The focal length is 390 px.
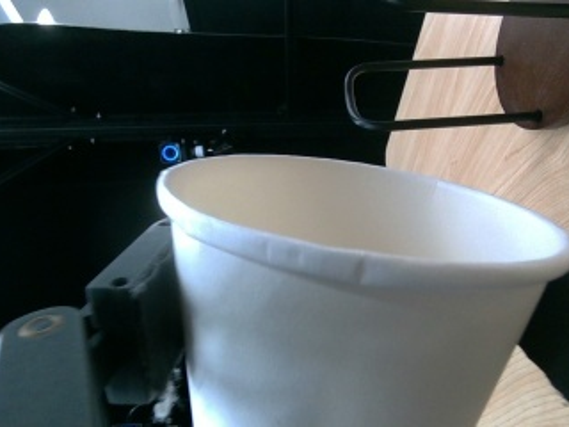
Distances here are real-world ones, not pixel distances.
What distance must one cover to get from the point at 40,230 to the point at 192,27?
0.888m

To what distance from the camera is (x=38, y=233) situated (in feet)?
4.604

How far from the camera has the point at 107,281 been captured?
2.71 inches

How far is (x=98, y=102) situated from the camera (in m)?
1.392

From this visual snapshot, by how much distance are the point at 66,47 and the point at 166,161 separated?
17.71 inches

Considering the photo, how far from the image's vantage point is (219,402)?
0.071m

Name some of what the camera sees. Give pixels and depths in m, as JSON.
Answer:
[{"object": "cup", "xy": [356, 294], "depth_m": 0.050}]

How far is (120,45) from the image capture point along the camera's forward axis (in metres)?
1.242

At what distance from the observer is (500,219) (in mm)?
89

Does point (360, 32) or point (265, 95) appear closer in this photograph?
point (360, 32)

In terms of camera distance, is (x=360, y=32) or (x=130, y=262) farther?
(x=360, y=32)

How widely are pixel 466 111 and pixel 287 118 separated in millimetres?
1167

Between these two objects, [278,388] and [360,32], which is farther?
[360,32]

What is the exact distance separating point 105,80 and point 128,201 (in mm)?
420

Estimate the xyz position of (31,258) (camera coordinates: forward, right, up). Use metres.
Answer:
(1.394, -0.872, -0.157)

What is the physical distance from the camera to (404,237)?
0.117 m

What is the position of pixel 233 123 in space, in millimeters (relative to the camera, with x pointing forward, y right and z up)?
(1439, -183, 331)

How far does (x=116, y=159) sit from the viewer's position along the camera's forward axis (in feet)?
4.691
